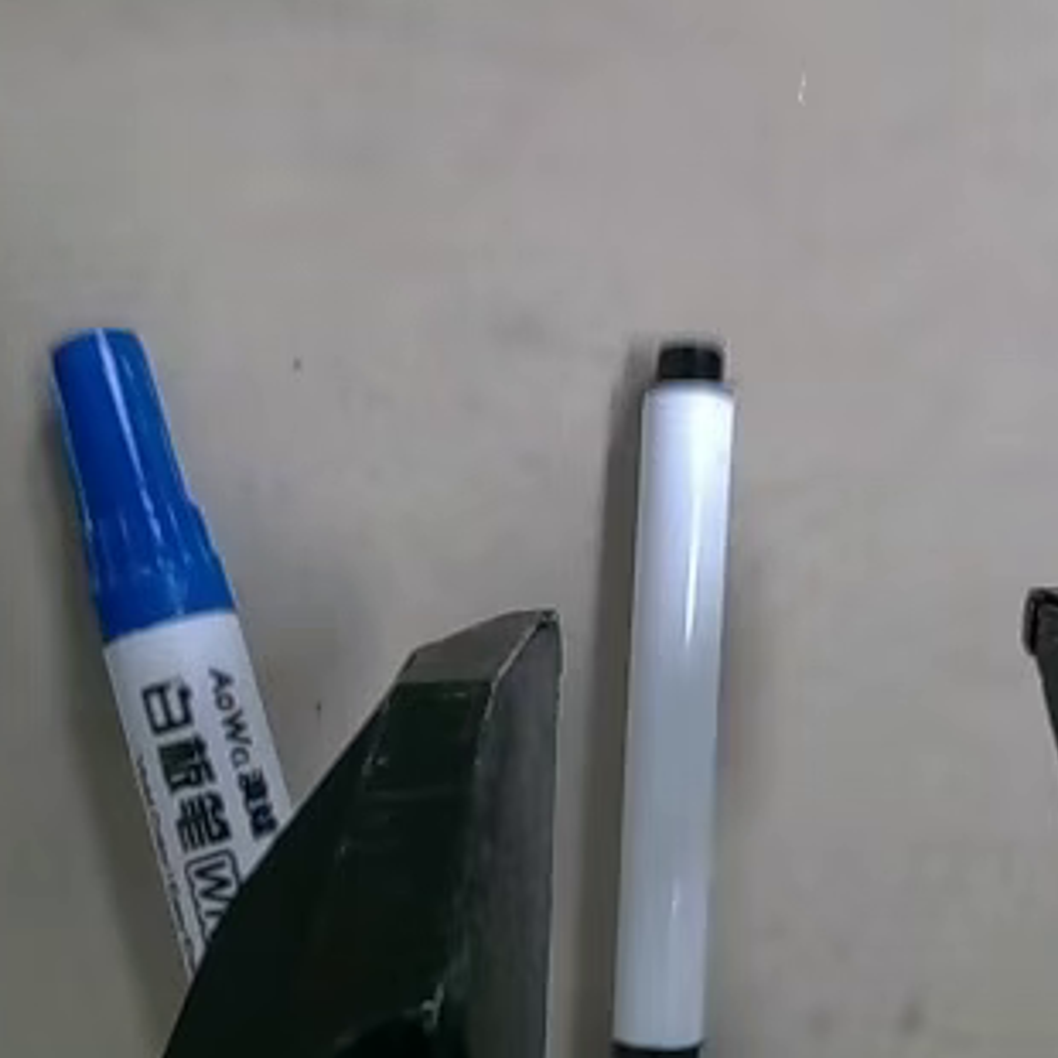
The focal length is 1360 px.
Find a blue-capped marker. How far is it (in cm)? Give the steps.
Location: (179, 670)
Opposite edges: (107, 658), (236, 623)
Span in pixels = √((236 - 107)² + (658 - 623)²) = 134 px
Actual span ≈ 1.3 cm
Depth = focal length × actual span / span in pixels = 1360 × 1.3 / 134 = 13.2 cm
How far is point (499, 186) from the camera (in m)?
0.15
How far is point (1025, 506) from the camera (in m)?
0.15
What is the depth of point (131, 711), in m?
0.13
